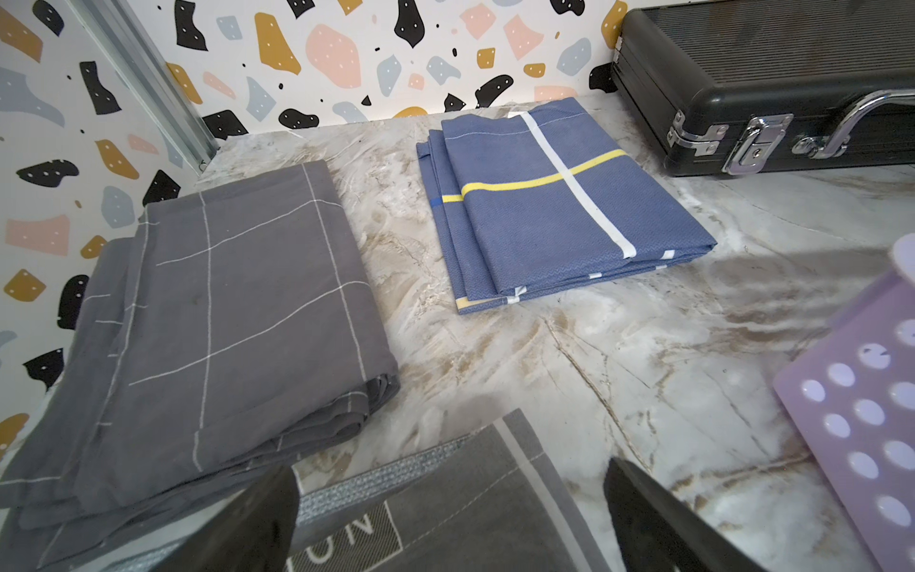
<question>What lateral offset separates the blue cloth seen at column 554, row 217 from the gripper's fingertips?</question>
<answer>Right 74 mm</answer>
<question>Report the distance the blue cloth seen at column 554, row 217 lies ahead of the fingertips along the gripper's heading.</question>
<answer>171 mm</answer>
<question>What's the spacing between the jaw tips and the grey cloth seen at column 230, row 368?</question>
<answer>149 mm</answer>
<question>Vertical offset of the blue cloth seen at column 554, row 217 w.r.t. gripper axis, tool frame.</question>
<answer>Up 27 mm</answer>
